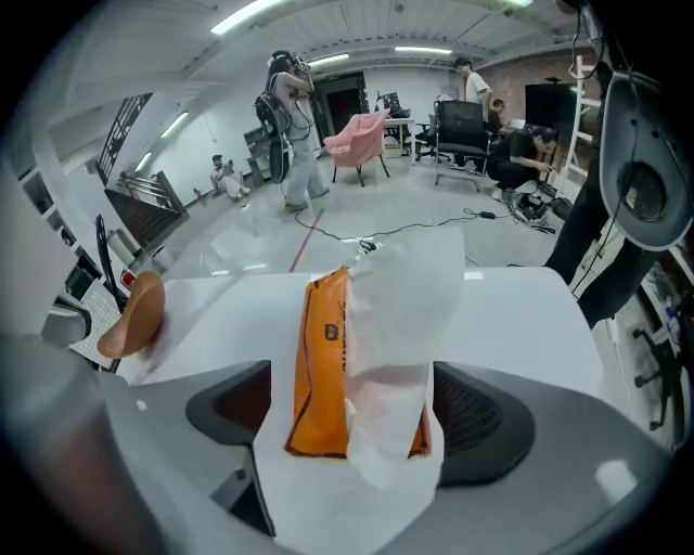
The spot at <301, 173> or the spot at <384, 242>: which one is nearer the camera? the spot at <384, 242>
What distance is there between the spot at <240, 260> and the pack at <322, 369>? 1.4 m
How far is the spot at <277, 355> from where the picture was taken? 0.2 m
